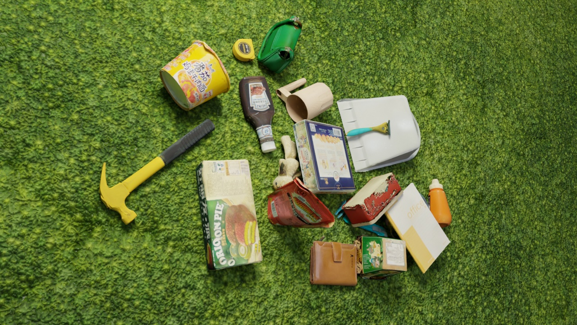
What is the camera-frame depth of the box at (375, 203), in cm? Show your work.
Opposite edges: (350, 222), (395, 179)
Real span parallel to the image plane ≈ 16.8 cm
Span in pixels = sqrt((395 - 350)^2 + (222 - 179)^2) = 62 px
Focal length ≈ 410 px
Depth = focal length * real span / span in pixels = 410 * 16.8 / 62 = 111.1 cm
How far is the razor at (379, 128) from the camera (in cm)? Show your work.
Opposite edges: (346, 132), (390, 130)
Real span parallel to the image plane ≈ 12.3 cm
Span in pixels = sqrt((390 - 346)^2 + (132 - 130)^2) = 44 px
Depth = focal length * real span / span in pixels = 410 * 12.3 / 44 = 114.6 cm
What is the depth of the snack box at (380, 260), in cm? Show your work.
Opposite edges: (356, 257), (406, 257)
Real span parallel to the image plane ≈ 13.0 cm
Span in pixels = 406 - 356 = 50 px
Depth = focal length * real span / span in pixels = 410 * 13.0 / 50 = 106.6 cm
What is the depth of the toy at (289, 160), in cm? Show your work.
Opposite edges: (287, 135), (277, 189)
Real span parallel to the image plane ≈ 14.0 cm
Span in pixels = sqrt((287 - 277)^2 + (189 - 135)^2) = 55 px
Depth = focal length * real span / span in pixels = 410 * 14.0 / 55 = 104.4 cm
